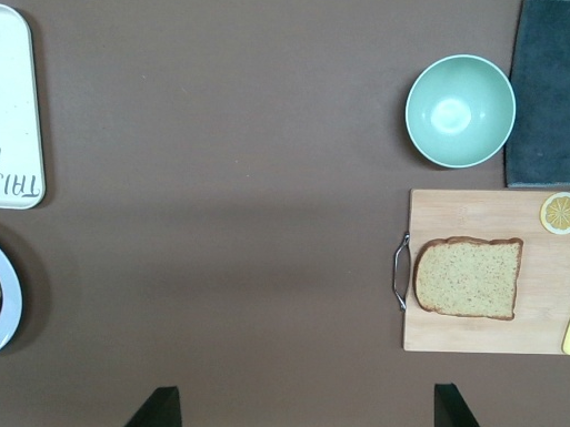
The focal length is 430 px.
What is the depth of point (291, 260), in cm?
61.2
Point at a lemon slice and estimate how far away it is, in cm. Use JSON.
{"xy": [562, 209], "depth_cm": 57.6}
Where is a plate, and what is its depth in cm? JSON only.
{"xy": [5, 323], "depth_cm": 61.2}
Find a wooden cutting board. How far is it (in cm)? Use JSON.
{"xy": [503, 214], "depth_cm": 58.3}
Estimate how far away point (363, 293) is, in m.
0.619
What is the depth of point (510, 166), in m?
0.575
